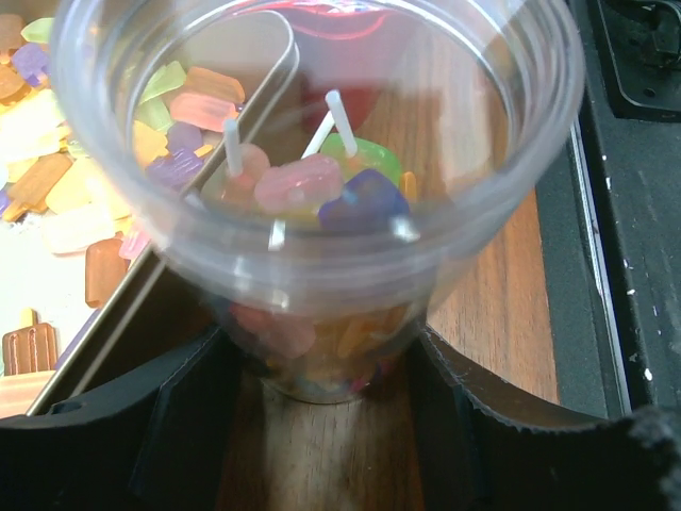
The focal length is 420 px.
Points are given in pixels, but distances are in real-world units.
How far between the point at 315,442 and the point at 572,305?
13.0 cm

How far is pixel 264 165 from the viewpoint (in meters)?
0.071

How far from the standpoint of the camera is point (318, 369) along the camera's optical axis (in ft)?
0.241

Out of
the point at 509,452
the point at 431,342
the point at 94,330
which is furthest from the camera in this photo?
the point at 431,342

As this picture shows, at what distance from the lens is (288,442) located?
0.139 metres

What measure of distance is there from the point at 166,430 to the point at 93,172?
0.138 metres

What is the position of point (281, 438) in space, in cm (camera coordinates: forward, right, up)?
(13.9, -2.2, -6.0)

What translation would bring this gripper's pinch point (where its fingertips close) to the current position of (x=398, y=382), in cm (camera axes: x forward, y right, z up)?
(0.2, 2.7, -2.0)

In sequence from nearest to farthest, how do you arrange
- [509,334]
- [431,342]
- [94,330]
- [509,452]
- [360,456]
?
1. [509,452]
2. [94,330]
3. [431,342]
4. [360,456]
5. [509,334]

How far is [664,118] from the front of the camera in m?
0.215

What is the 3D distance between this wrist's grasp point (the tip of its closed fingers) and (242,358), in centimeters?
3.0

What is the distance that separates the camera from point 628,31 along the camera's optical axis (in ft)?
0.787

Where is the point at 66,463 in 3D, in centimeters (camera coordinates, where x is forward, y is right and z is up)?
(5.0, -3.4, -2.5)

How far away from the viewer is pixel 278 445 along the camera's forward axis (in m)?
0.138

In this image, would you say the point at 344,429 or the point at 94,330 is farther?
the point at 344,429

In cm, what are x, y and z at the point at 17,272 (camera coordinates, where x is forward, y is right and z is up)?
(15.4, -12.4, -0.5)

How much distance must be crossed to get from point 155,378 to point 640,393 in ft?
0.559

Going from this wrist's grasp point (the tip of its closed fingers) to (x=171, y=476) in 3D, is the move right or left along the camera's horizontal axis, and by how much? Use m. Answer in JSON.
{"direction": "left", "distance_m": 0.026}

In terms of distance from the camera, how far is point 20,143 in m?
0.173

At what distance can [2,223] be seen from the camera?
161 millimetres

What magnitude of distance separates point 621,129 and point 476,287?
128mm

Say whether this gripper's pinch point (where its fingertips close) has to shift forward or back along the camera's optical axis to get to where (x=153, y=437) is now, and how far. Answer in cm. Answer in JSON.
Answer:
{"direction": "back", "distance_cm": 7.7}

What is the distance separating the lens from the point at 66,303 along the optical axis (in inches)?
5.90

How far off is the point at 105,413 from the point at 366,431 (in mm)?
94

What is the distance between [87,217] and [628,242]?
229 millimetres

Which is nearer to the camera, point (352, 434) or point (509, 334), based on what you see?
point (352, 434)
